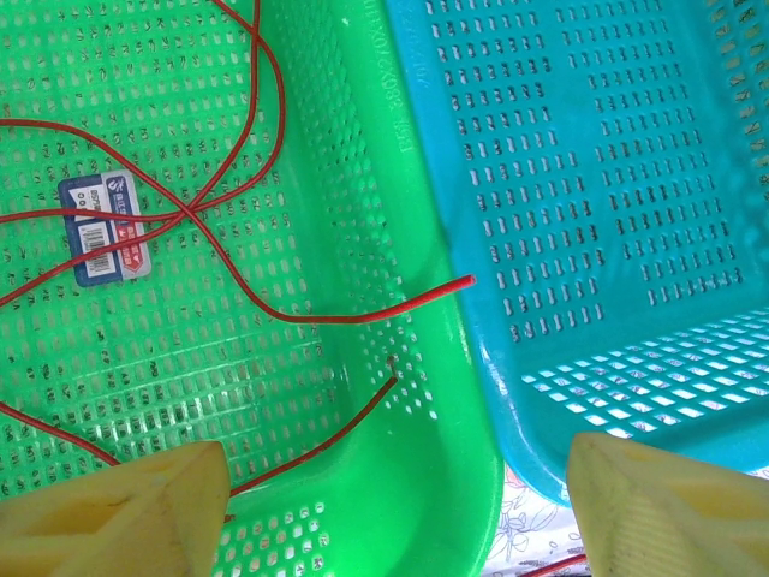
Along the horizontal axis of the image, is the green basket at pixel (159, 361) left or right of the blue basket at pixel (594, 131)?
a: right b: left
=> b
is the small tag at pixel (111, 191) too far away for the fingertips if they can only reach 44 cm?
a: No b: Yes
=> a
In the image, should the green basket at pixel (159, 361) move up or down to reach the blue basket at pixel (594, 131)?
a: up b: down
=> a
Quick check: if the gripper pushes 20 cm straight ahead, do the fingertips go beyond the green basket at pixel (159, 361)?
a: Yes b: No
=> a
